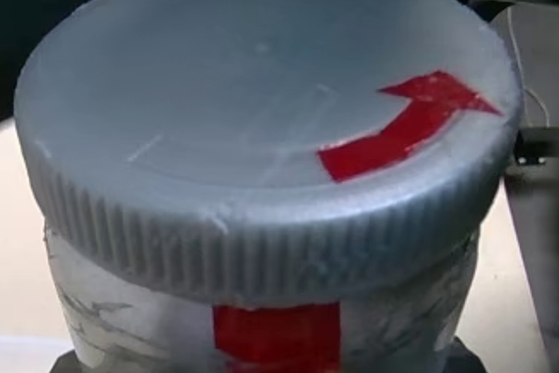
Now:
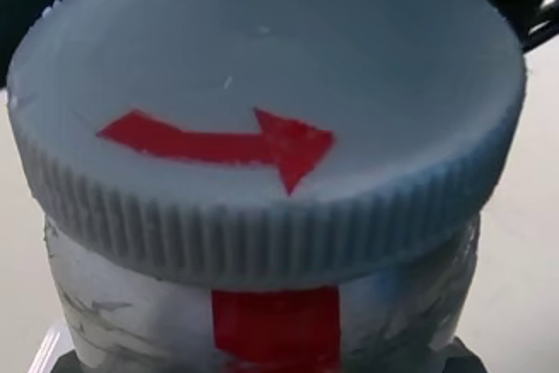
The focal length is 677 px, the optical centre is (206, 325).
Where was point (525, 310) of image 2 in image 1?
hidden
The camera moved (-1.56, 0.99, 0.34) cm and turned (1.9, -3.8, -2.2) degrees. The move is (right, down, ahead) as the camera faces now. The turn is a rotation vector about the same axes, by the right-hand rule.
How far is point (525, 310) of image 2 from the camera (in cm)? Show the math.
In image 1: hidden, so can't triangulate
Estimated depth ≈ 32.3 cm
